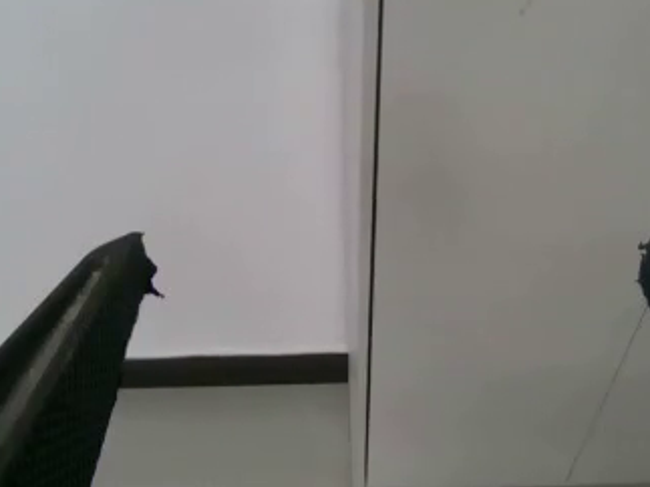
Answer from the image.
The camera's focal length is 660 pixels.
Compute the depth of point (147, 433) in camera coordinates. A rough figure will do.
1015 millimeters
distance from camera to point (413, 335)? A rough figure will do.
594 millimeters
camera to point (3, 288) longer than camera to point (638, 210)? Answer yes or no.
yes
